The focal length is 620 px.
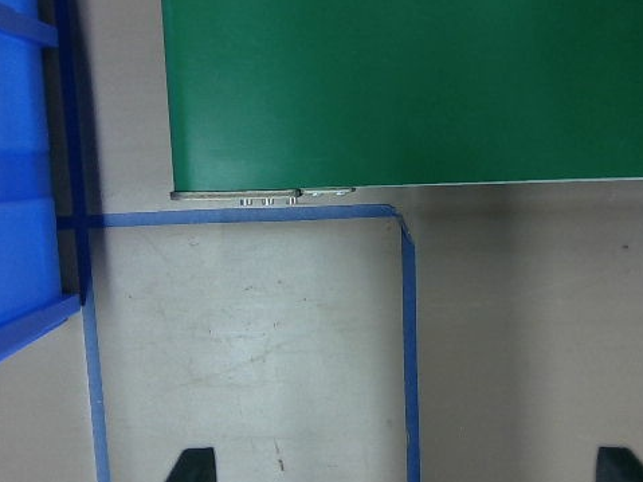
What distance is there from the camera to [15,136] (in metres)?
0.42

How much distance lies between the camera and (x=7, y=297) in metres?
0.40

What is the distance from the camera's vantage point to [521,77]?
0.37m

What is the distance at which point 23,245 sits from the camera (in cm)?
42.4

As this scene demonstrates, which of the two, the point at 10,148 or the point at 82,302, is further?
the point at 82,302

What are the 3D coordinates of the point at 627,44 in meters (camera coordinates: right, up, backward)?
(0.185, 0.119, -0.364)

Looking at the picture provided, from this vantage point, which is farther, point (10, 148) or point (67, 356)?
point (67, 356)

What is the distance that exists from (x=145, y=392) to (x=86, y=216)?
0.14 m

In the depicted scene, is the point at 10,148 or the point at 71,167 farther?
the point at 71,167

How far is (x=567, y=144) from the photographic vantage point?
0.37 metres

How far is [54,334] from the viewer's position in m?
0.48

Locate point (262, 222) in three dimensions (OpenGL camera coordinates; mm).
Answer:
(-43, 14, -462)

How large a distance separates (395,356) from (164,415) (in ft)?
0.60

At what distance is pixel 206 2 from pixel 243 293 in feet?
0.67

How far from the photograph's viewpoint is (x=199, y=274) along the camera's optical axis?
0.47 metres

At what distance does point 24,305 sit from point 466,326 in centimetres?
30.7

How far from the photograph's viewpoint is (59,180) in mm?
468

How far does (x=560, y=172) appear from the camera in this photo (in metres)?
0.37

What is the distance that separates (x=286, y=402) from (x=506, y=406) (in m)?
0.17

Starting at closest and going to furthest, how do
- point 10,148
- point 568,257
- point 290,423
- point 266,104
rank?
point 266,104 → point 10,148 → point 568,257 → point 290,423

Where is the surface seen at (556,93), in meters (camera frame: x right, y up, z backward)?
(0.143, 0.090, -0.370)

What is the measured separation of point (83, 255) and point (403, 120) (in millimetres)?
260

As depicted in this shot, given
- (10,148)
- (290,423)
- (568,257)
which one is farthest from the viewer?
(290,423)
